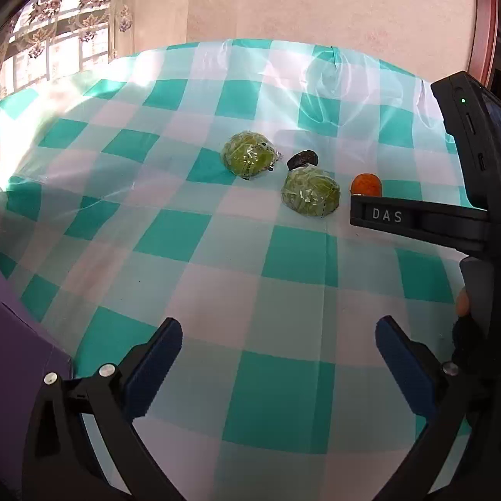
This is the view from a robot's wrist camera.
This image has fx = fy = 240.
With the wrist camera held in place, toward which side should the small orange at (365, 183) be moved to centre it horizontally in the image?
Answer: Left.
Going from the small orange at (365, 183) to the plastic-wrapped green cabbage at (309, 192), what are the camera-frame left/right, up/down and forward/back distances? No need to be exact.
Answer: Left 6 centimeters / down 1 centimeter / back 1 centimeter.
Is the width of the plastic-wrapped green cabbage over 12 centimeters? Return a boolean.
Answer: False
